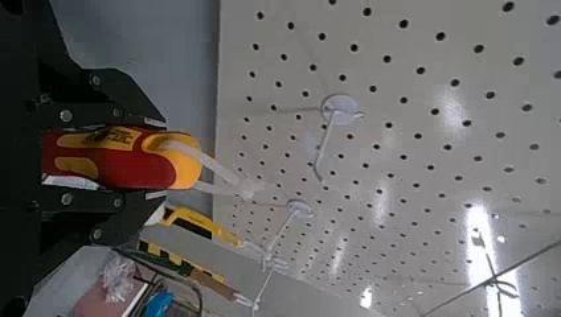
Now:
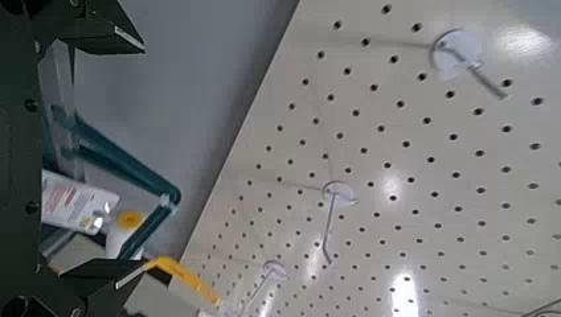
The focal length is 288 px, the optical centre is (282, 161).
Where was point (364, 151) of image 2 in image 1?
[355, 48]
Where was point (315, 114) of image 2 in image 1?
[288, 17]
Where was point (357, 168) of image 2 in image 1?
[353, 72]
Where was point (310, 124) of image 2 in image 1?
[285, 32]
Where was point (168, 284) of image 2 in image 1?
[211, 239]
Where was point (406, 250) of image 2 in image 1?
[433, 160]
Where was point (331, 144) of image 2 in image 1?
[315, 50]
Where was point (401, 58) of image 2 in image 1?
out of view
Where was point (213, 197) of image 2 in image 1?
[219, 143]
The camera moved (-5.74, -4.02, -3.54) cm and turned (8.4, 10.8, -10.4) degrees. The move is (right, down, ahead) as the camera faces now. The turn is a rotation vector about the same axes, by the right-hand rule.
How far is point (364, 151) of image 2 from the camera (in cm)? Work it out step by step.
Match in image 1: (355, 48)
Lens distortion: small
With the camera's turn undone = (355, 48) rotated by (-8.4, -10.8, 10.4) degrees = (312, 106)
Disparity in x = 312 - 364 = -52 px
Pixels from centre = 312 - 282 = 30 px
Depth = (focal length · move right - pixels from centre · move ahead) / disparity = (288 · (-5.74) - 30 · (-3.54)) / (-52) = (-1653.12 - (-106.2)) / (-52) = -1546.92 / (-52) = 29.7 cm
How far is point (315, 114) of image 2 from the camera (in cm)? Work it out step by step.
Match in image 1: (288, 17)
Lens distortion: small
With the camera's turn undone = (288, 17) rotated by (-8.4, -10.8, 10.4) degrees = (256, 64)
Disparity in x = 256 - 315 = -59 px
Pixels from centre = 256 - 282 = -26 px
Depth = (focal length · move right - pixels from centre · move ahead) / disparity = (288 · (-5.74) - (-26) · (-3.54)) / (-59) = (-1653.12 - 92.04) / (-59) = -1745.16 / (-59) = 29.6 cm
